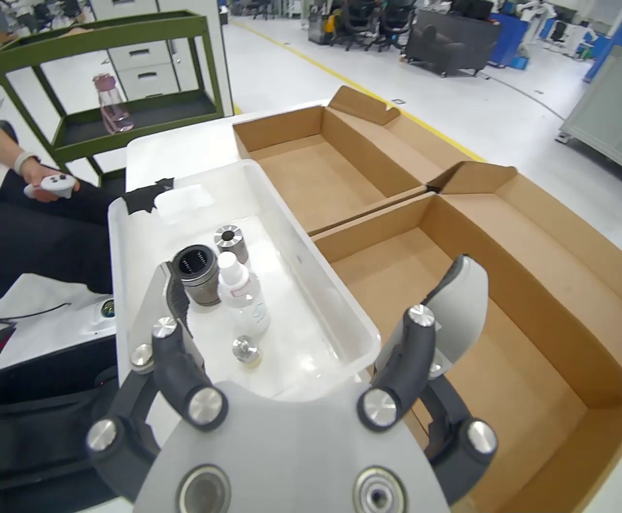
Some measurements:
Range to the point at (396, 53)? In cm, please. 316
how far past the point at (481, 127) is the point at (523, 88), depth-wise
In cm, please. 65
Range to the point at (467, 13)? In cm, please. 220
How far is the point at (290, 349) away from the point at (371, 25)? In cm, please. 435
